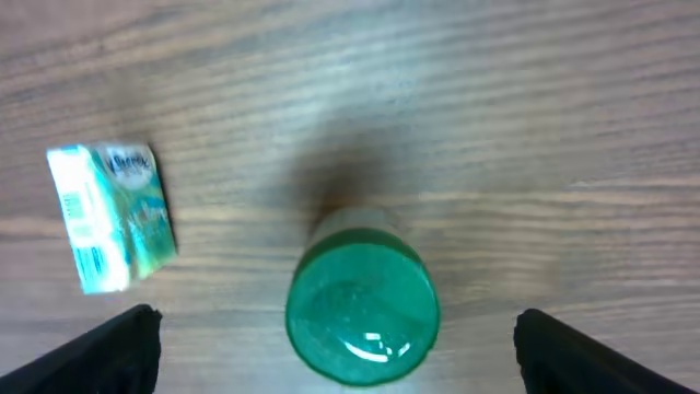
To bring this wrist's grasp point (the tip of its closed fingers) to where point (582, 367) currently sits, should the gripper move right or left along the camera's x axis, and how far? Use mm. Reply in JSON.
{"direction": "right", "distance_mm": 47}

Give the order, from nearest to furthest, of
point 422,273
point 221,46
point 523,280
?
point 422,273 < point 221,46 < point 523,280

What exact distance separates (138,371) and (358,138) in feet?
0.542

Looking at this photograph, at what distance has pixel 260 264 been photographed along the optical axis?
0.764ft

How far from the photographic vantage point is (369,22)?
209mm

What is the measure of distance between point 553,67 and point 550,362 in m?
0.191

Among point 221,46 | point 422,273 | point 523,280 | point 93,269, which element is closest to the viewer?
point 422,273

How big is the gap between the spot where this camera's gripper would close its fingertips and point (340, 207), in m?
0.134

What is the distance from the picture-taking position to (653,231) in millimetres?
226

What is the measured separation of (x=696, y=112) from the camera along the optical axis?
21.4cm

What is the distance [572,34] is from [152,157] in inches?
10.32

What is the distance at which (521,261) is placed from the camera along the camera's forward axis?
0.755ft

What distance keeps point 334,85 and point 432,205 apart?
0.096 m

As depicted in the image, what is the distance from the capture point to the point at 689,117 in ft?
0.703

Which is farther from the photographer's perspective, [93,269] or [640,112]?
[640,112]

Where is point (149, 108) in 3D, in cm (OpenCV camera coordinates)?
(-12.2, -5.3, 21.8)

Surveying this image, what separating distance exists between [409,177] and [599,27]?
0.141 metres

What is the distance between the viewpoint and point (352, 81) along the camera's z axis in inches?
8.42

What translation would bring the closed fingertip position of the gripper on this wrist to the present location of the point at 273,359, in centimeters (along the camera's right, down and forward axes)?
(-5.0, 7.8, 14.9)

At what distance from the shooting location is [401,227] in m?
0.228

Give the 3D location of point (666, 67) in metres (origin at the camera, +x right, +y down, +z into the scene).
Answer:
(0.191, -0.076, 0.210)

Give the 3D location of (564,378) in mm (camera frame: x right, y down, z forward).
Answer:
(47, 40, 76)

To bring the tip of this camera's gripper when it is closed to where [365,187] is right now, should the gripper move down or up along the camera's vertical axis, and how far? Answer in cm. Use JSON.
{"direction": "up", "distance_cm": 4.0}

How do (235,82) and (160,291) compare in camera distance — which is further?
(160,291)

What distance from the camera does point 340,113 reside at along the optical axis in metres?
0.217

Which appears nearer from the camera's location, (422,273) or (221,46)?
(422,273)

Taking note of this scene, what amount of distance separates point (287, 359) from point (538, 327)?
0.652ft
